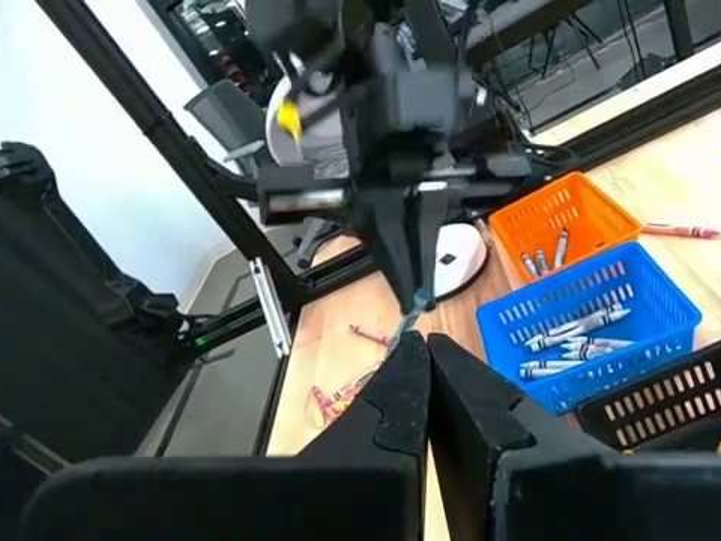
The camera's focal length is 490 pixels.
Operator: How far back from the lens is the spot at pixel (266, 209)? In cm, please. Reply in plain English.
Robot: The distance between the lens and the spot at pixel (266, 209) is 30.2 centimeters.
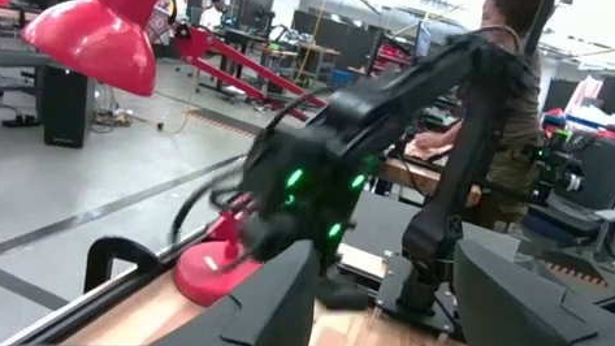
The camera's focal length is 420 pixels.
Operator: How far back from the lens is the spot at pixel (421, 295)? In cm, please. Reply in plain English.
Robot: The distance between the lens and the spot at pixel (421, 295) is 64.0 centimeters.
